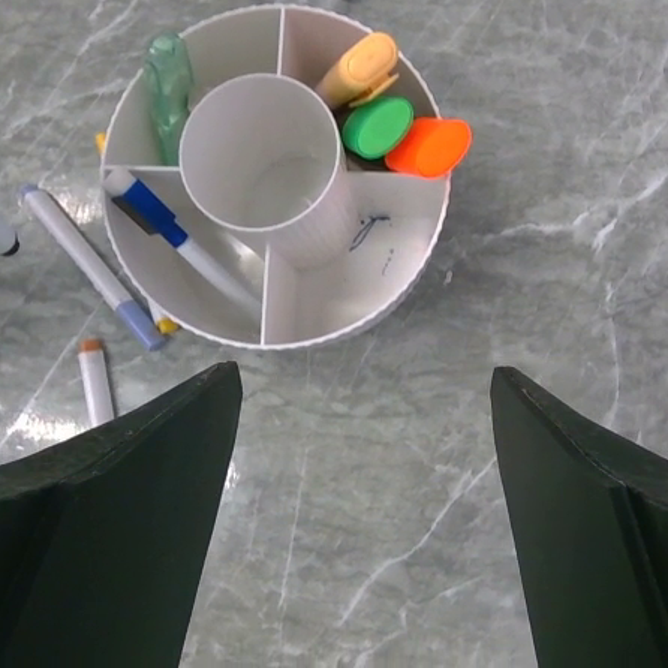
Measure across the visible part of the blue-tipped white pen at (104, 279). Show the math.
True size ≈ 12.5 cm
Opposite edges: (26, 185), (159, 346)
Size in pixels = √((159 - 26)² + (346 - 185)²) = 209 px
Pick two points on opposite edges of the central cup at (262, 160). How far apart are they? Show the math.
True size ≈ 7.3 cm
Opposite edges: (244, 75), (282, 256)
Size in pixels = √((282 - 244)² + (256 - 75)²) = 185 px
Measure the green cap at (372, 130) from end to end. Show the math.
True size ≈ 2.7 cm
Opposite edges: (352, 151), (404, 99)
Size in pixels = √((404 - 352)² + (151 - 99)²) = 74 px
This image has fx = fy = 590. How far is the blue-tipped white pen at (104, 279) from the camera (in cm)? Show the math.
Distance from the camera = focal length × true size / size in pixels = 590 × 12.5 / 209 = 35.3 cm
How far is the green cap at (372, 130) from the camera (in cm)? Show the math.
Distance from the camera = focal length × true size / size in pixels = 590 × 2.7 / 74 = 21.5 cm
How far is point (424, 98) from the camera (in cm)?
25.0
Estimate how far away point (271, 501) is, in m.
0.329
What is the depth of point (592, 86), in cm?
34.5
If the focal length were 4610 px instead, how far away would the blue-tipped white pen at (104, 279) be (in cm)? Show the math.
Distance from the camera = focal length × true size / size in pixels = 4610 × 12.5 / 209 = 275.7 cm
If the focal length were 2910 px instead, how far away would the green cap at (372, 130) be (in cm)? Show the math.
Distance from the camera = focal length × true size / size in pixels = 2910 × 2.7 / 74 = 106.2 cm
